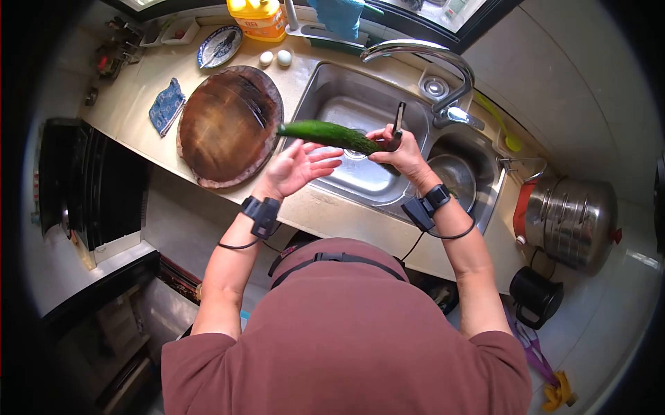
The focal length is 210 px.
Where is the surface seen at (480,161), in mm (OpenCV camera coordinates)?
(493, -163, 663)

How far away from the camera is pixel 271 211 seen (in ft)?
1.117

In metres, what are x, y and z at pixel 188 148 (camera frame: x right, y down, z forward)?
(-0.490, -0.178, 0.510)

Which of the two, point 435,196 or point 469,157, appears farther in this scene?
point 469,157

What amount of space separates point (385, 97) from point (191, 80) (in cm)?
68.7

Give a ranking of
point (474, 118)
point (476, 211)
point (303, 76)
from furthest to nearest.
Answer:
point (476, 211)
point (303, 76)
point (474, 118)

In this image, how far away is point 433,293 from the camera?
4.014 feet

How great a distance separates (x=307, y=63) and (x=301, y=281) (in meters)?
0.589

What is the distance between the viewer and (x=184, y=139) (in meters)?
0.506

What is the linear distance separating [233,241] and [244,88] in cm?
43.3

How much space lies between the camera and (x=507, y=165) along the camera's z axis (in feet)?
1.871

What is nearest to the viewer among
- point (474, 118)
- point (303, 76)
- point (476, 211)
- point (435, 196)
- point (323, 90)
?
point (435, 196)

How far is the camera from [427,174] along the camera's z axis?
0.375 m

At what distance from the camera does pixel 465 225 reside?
347 millimetres

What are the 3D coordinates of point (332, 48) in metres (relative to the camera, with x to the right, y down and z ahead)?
(-0.044, -0.502, 0.544)

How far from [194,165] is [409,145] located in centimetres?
59.2

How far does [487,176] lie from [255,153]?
0.766 m

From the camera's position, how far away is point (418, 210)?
0.381 metres

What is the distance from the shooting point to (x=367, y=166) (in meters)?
0.770

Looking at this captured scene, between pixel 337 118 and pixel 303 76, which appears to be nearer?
pixel 303 76

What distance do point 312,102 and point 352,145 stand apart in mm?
375

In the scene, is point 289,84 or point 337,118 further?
point 337,118

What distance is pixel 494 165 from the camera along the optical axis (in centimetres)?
61.0
